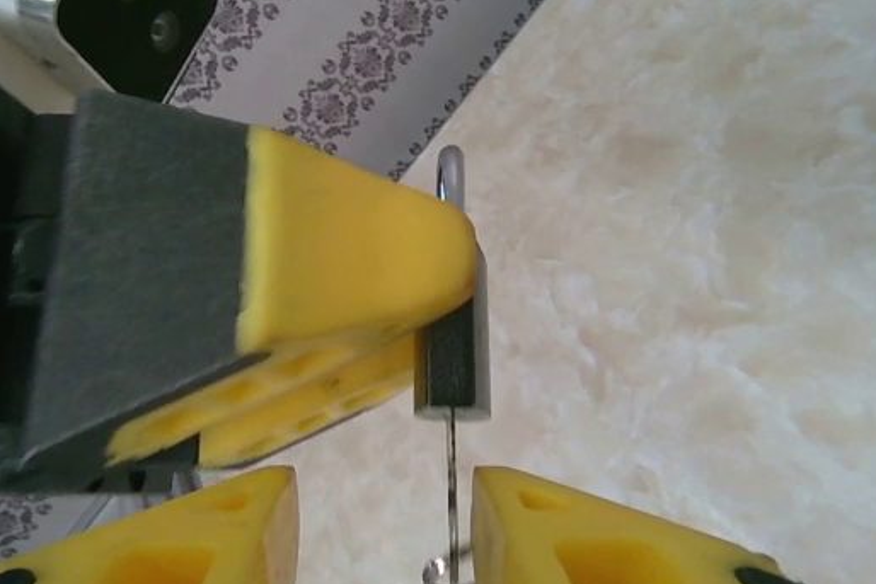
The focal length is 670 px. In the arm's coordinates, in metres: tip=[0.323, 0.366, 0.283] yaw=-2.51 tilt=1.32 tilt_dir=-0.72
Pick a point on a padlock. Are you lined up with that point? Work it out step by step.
Padlock: at (452, 354)
Going straight down, the gripper lands: below the image
Error right in the image: about 0.012 m
Error up in the image: about 0.021 m
Image right, in the arm's axes = (cos(yaw), sin(yaw)) = (cos(-2.51), sin(-2.51)) = (-0.807, -0.590)
Image up, in the arm's axes = (-sin(yaw), cos(yaw)) = (0.590, -0.807)
Move = error right * image right + error up * image up = 0.012 * (-0.807, -0.590) + 0.021 * (0.590, -0.807) = (0.003, -0.024) m
Goal = tip + move = (0.323, 0.366) + (0.003, -0.024) = (0.326, 0.342) m
Distance to move = sqrt(0.003^2 + (-0.024)^2) = 0.024 m
Lined up (within 0.02 m)? 0.024 >= 0.02, so no
